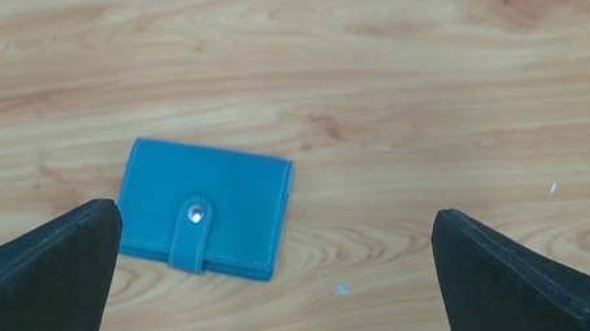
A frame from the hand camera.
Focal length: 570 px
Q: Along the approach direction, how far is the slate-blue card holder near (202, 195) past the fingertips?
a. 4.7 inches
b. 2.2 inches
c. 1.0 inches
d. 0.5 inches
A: a.
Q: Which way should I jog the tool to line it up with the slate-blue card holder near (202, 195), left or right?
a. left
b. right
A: a.
